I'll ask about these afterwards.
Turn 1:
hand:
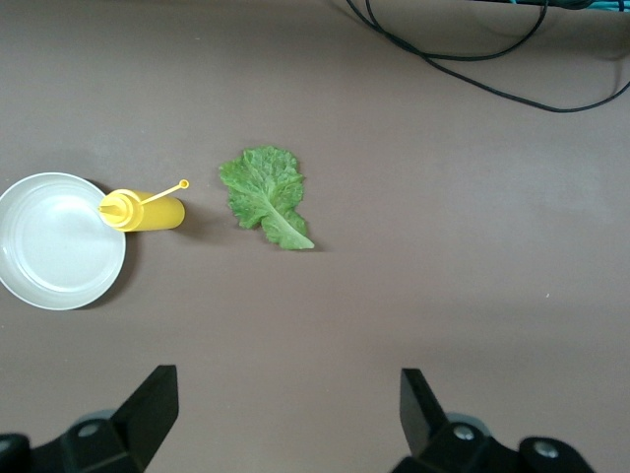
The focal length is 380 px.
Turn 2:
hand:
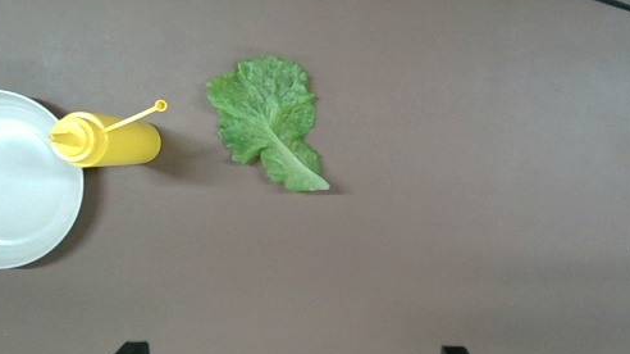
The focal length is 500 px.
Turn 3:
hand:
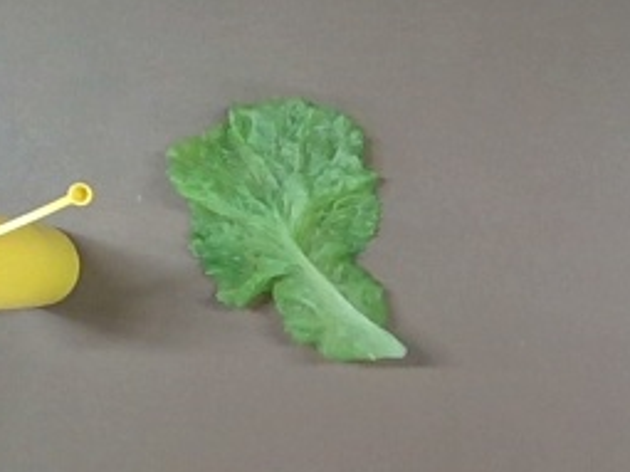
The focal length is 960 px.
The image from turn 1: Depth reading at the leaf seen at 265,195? about 54.1 cm
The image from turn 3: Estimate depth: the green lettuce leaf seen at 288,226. about 53.8 cm
